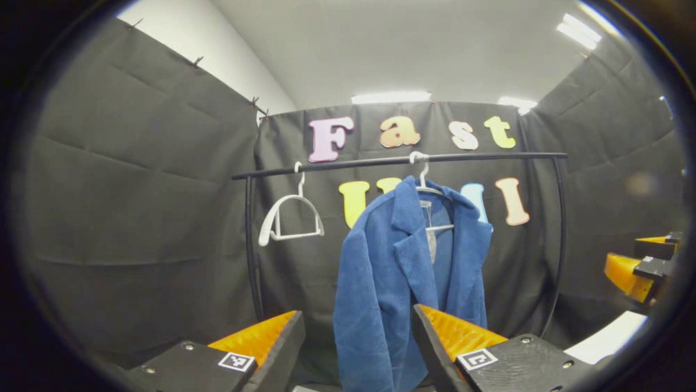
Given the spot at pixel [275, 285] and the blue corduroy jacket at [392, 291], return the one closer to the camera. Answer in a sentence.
In this photo, of the spot at pixel [275, 285] and the blue corduroy jacket at [392, 291], the one closer to the camera is the blue corduroy jacket at [392, 291].
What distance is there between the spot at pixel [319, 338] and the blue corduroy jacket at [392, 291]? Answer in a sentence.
The actual distance between the spot at pixel [319, 338] and the blue corduroy jacket at [392, 291] is close to 89.5cm.
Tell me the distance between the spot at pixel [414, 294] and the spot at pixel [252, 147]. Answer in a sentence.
The spot at pixel [414, 294] and the spot at pixel [252, 147] are 135.6cm apart.
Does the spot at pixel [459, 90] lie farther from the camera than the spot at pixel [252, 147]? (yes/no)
Yes
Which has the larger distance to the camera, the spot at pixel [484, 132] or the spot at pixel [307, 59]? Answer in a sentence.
Ranking the spot at pixel [484, 132] and the spot at pixel [307, 59] by depth, the farther comes out as the spot at pixel [307, 59].
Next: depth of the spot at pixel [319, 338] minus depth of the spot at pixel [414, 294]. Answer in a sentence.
Measured from the camera, the spot at pixel [319, 338] sits behind the spot at pixel [414, 294] by 56.7cm.
